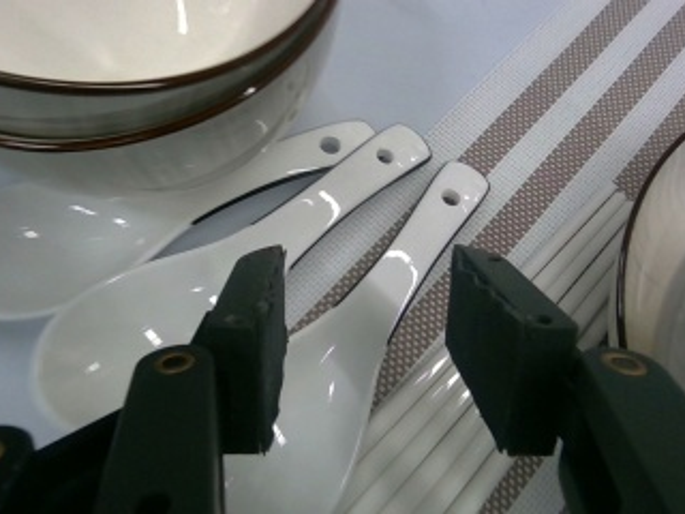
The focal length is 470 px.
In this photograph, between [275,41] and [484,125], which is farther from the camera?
[484,125]

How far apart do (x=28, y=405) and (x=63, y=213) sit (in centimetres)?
5.6

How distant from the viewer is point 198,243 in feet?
0.46

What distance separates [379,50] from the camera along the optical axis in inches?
6.94

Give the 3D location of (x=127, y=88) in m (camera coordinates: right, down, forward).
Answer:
(-0.035, -0.028, 0.075)

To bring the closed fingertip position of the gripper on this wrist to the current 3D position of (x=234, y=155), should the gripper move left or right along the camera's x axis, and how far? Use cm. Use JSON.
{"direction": "left", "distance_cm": 3.2}

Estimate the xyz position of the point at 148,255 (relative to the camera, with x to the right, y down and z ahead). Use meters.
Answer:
(-0.057, 0.000, 0.134)

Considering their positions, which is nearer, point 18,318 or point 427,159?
point 18,318

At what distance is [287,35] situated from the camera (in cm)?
8.9

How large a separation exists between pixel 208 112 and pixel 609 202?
13.7 centimetres

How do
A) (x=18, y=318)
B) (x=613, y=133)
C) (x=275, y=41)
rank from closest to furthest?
(x=275, y=41) < (x=18, y=318) < (x=613, y=133)

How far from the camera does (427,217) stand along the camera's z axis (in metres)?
0.14

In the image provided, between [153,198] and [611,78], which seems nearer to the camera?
[153,198]

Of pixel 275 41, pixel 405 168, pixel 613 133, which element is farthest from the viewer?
pixel 613 133

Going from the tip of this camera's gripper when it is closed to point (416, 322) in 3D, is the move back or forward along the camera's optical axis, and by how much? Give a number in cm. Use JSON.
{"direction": "forward", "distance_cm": 3.2}

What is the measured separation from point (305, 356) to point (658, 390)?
3.37 inches

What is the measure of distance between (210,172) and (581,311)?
11.8cm

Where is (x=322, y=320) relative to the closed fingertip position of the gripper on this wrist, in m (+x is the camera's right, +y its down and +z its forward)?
(-0.011, 0.011, 0.019)

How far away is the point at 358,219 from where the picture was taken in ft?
0.50

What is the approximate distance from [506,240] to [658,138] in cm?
7.5

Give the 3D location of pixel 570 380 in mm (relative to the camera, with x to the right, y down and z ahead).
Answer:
(34, 19, 71)

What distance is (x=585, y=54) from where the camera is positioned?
0.18 m

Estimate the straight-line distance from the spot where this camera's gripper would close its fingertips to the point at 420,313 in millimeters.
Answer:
40

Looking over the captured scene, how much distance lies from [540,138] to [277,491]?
5.67 inches

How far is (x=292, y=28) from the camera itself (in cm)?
9.0

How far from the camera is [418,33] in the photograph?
18.0 cm

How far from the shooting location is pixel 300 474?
0.12 meters
